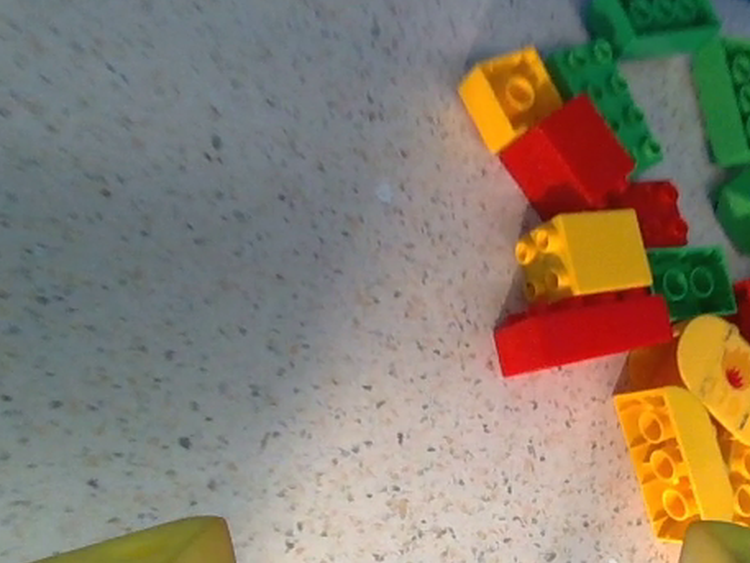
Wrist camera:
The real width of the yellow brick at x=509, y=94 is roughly 4cm.
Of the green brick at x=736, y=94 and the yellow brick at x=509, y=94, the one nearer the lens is the yellow brick.
